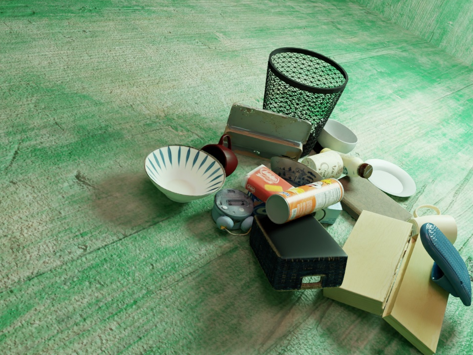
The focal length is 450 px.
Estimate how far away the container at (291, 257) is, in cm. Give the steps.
Edges: (254, 254), (346, 254)
Physical span across the view ≈ 18.6 cm
Span in pixels = 346 - 254 = 92 px
Distance = focal length * physical span / span in pixels = 450 * 18.6 / 92 = 91.0 cm
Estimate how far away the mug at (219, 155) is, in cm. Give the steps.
Edges: (204, 145), (231, 174)
Physical span across the view ≈ 9.5 cm
Span in pixels = sqrt((231 - 204)^2 + (174 - 145)^2) = 40 px
Distance = focal length * physical span / span in pixels = 450 * 9.5 / 40 = 106.9 cm
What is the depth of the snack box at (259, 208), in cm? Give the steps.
Edges: (253, 204), (340, 214)
Physical span across the view ≈ 20.8 cm
Span in pixels = sqrt((340 - 253)^2 + (214 - 204)^2) = 88 px
Distance = focal length * physical span / span in pixels = 450 * 20.8 / 88 = 106.4 cm
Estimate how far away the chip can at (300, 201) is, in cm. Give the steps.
Edges: (266, 212), (342, 185)
Physical span across the view ≈ 17.7 cm
Span in pixels = sqrt((342 - 266)^2 + (212 - 185)^2) = 81 px
Distance = focal length * physical span / span in pixels = 450 * 17.7 / 81 = 98.3 cm
